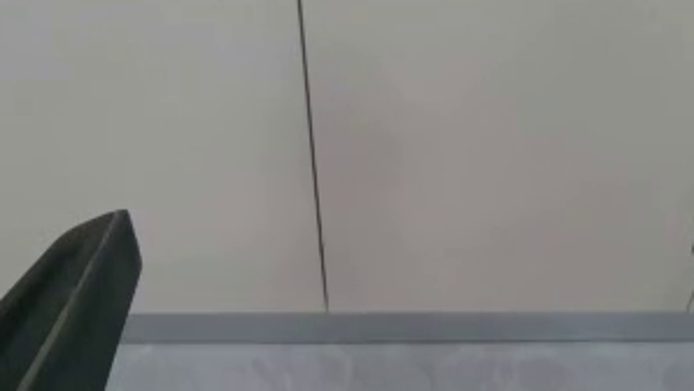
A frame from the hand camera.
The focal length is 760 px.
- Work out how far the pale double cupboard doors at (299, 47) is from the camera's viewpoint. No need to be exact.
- 68 centimeters, roughly.
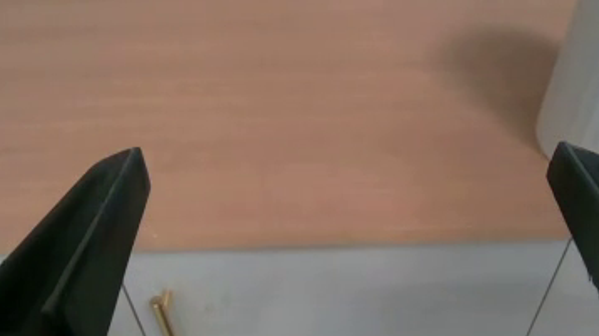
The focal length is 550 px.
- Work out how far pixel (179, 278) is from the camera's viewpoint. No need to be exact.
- 48 centimeters, roughly.
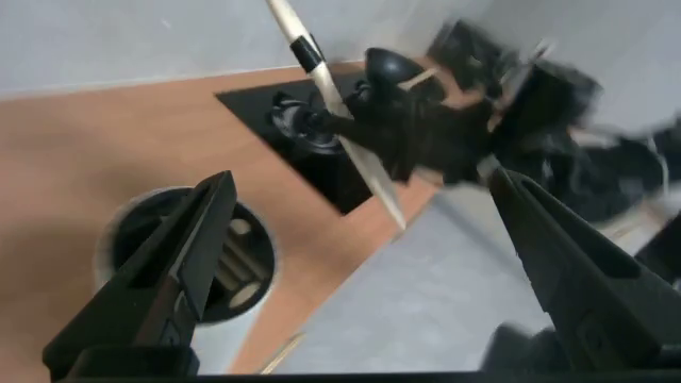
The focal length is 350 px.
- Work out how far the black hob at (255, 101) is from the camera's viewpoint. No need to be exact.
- 81 centimeters, roughly.
